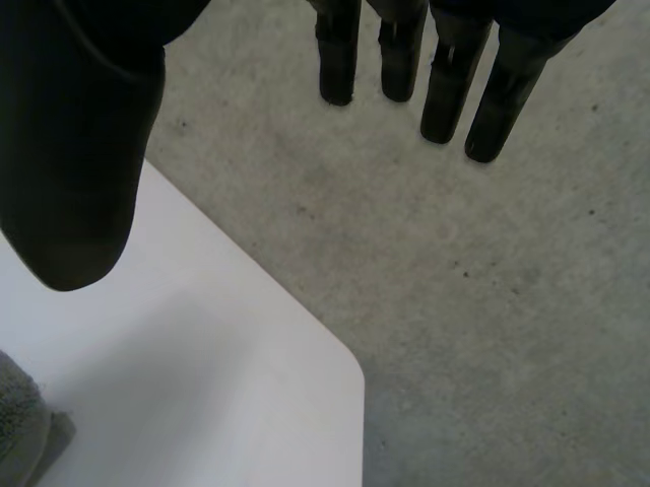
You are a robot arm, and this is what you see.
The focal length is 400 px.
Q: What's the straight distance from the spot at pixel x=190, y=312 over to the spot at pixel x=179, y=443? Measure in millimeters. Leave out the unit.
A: 145
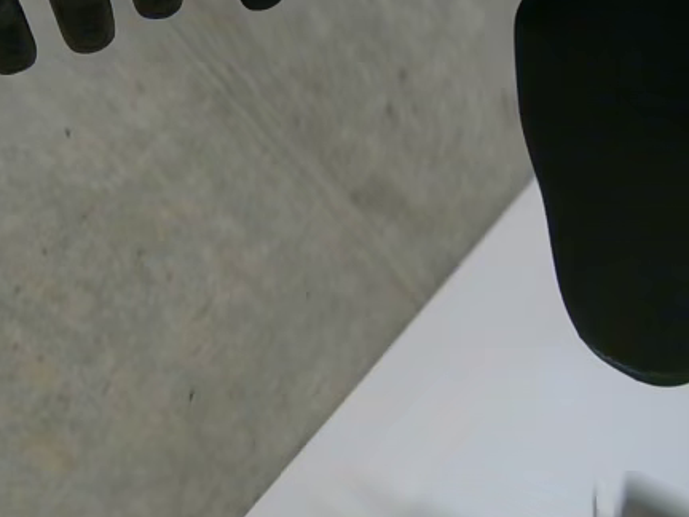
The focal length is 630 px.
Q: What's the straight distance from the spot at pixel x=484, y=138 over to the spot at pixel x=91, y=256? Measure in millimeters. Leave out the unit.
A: 392
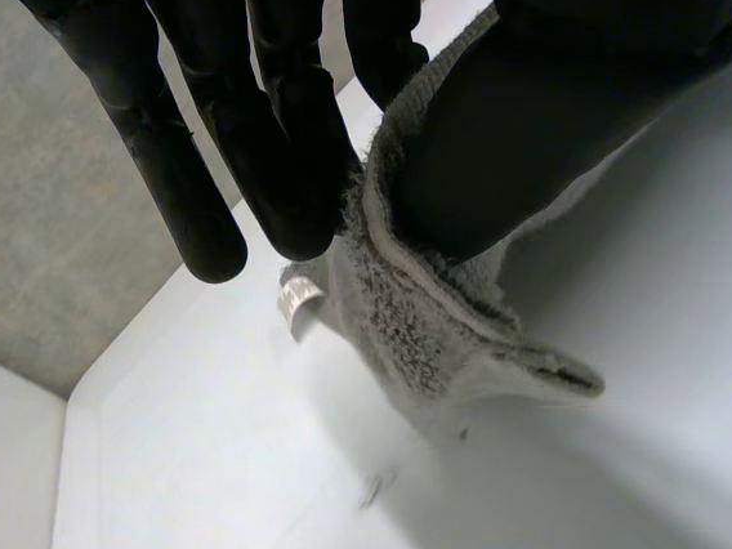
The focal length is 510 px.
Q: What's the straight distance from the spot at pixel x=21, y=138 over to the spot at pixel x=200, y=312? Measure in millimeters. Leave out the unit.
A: 324
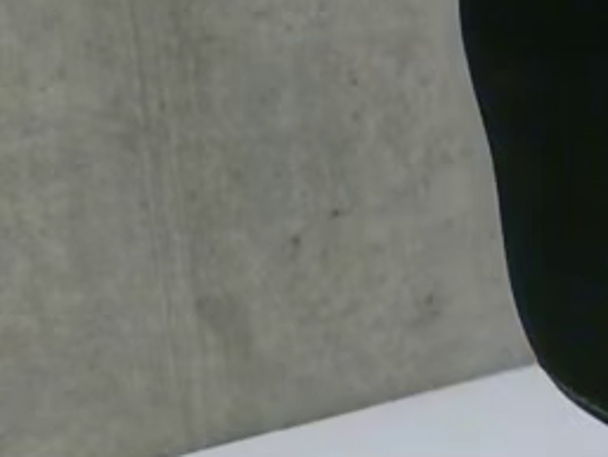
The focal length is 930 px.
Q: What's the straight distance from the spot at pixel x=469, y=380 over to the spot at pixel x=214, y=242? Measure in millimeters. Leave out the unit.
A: 271
